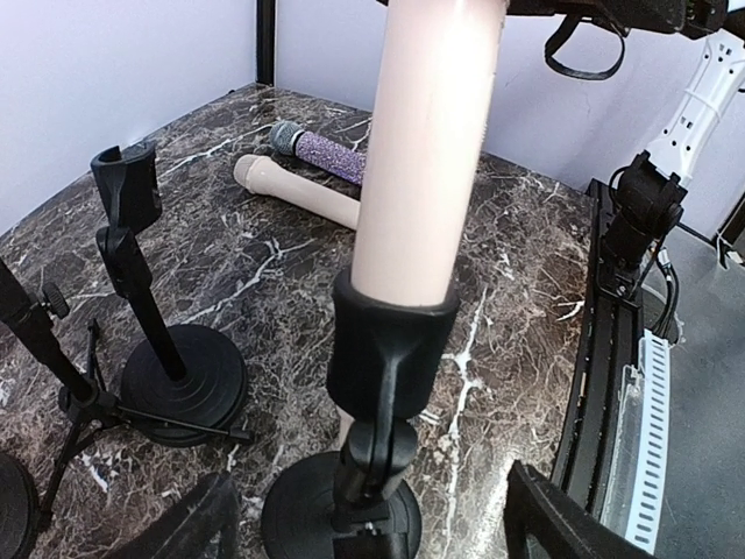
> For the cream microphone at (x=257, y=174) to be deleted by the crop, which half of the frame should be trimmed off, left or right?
left
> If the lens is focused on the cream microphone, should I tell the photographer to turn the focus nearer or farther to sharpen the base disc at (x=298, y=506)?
nearer
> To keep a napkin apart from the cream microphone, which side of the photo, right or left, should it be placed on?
right
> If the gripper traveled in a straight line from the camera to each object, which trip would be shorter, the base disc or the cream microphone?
the base disc
